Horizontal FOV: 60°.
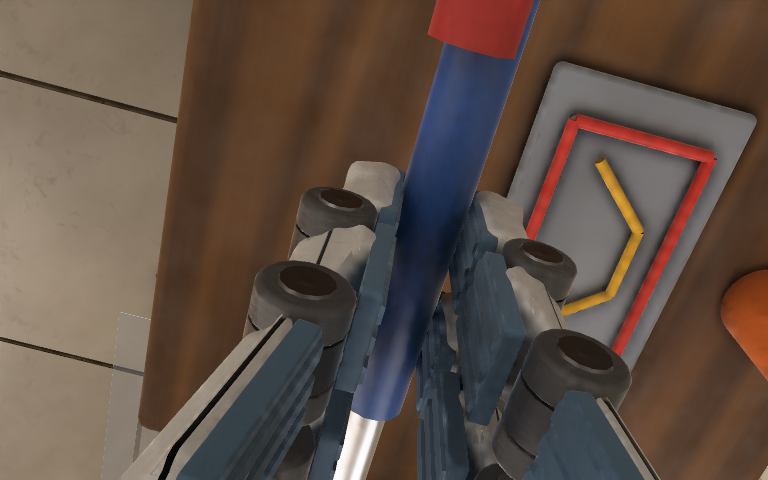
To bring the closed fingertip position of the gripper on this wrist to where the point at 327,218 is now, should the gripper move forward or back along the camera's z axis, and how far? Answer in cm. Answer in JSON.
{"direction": "back", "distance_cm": 2.8}

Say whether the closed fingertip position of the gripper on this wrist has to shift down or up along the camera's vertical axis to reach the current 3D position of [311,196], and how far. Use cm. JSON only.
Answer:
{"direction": "up", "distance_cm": 2.2}

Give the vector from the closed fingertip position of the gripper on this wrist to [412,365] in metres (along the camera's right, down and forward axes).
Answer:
(0.001, 0.016, 0.015)

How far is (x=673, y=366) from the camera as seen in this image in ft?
1.607

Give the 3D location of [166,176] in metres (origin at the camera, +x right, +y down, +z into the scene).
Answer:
(-0.425, -0.124, 1.304)

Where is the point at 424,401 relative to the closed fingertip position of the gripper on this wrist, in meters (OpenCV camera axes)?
(0.003, 0.022, 0.000)

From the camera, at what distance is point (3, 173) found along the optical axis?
52.00 inches

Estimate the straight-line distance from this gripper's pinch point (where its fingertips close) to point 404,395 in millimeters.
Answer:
32

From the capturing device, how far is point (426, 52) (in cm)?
40.9

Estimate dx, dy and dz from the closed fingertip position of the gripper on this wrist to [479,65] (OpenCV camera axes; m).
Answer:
(0.013, -0.048, -0.018)

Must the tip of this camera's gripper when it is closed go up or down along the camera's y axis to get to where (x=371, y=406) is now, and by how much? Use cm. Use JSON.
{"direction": "down", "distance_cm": 2.7}

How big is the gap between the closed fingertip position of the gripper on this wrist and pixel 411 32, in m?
0.293

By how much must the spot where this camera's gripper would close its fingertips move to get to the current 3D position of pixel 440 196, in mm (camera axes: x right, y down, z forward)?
(6, -24, -6)

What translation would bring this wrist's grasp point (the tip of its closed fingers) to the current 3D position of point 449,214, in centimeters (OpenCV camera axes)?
(0.9, -2.0, -0.4)

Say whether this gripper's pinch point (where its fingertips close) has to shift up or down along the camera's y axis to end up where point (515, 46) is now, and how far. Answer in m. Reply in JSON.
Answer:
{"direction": "up", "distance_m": 0.050}

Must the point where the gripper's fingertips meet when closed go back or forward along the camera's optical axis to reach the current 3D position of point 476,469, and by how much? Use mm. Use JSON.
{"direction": "back", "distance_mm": 27}

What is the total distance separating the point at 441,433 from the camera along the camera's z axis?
0.122 meters

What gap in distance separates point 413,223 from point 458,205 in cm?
1.1

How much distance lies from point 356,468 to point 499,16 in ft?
0.393
